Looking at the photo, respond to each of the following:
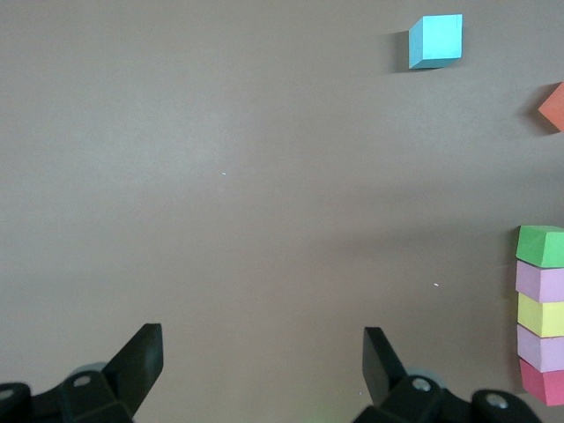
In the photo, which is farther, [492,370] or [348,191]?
[492,370]

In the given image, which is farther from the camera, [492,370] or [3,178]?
[492,370]

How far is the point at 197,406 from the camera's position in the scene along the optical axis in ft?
2.177

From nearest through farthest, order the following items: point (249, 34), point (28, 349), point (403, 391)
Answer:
point (403, 391)
point (249, 34)
point (28, 349)

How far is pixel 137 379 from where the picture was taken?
126 mm

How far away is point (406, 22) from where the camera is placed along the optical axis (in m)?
0.560

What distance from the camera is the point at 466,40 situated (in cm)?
56.5

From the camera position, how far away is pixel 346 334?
643 millimetres

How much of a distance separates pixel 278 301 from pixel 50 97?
0.531 m

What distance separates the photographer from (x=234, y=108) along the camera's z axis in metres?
0.580

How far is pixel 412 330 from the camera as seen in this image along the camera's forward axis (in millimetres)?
642

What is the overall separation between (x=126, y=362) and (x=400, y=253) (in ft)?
1.865

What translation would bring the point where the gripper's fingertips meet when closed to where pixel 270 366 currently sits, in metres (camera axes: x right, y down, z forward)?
(-0.016, 0.227, 0.487)

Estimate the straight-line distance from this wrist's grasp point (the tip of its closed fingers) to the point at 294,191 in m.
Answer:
0.451

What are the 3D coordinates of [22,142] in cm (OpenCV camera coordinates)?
(-45.4, -12.6, 58.6)

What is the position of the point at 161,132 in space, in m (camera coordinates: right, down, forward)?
(-0.212, -0.142, 0.585)

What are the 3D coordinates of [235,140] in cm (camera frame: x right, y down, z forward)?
(-8.4, -12.9, 58.9)

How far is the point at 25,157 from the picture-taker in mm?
590

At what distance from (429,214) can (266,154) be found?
12.17 inches

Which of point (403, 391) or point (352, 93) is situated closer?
point (403, 391)

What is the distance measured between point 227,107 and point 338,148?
0.202 metres

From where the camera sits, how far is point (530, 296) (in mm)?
594

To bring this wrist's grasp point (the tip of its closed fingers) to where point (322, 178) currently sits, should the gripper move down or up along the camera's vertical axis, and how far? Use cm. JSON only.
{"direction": "up", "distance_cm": 12.7}

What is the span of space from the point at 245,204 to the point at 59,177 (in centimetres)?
33.0

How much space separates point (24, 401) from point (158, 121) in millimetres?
549

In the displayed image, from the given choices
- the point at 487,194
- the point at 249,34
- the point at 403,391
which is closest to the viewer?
the point at 403,391

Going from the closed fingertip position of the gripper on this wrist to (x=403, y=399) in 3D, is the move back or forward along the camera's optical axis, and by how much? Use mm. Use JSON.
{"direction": "back", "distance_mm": 65}
